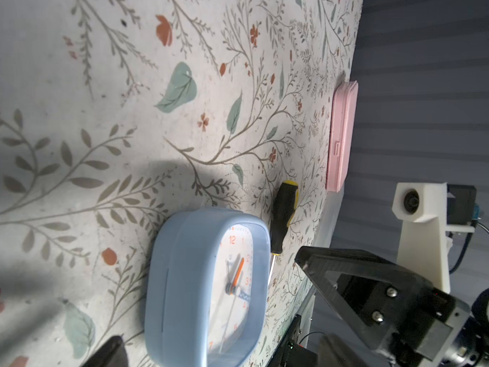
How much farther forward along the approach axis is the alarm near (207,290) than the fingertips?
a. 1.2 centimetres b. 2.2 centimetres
b. 2.2 centimetres

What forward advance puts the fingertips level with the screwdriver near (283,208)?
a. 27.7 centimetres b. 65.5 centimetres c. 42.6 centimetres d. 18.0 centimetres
d. 18.0 centimetres

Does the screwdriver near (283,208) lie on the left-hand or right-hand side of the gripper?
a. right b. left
a. right

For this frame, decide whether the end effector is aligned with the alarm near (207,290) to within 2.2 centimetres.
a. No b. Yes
b. Yes

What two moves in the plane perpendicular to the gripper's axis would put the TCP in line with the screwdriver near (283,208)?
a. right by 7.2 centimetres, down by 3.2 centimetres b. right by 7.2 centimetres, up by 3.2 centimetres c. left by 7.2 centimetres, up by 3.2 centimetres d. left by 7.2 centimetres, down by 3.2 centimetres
a. right by 7.2 centimetres, down by 3.2 centimetres

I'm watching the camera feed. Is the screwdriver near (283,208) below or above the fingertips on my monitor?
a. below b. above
b. above

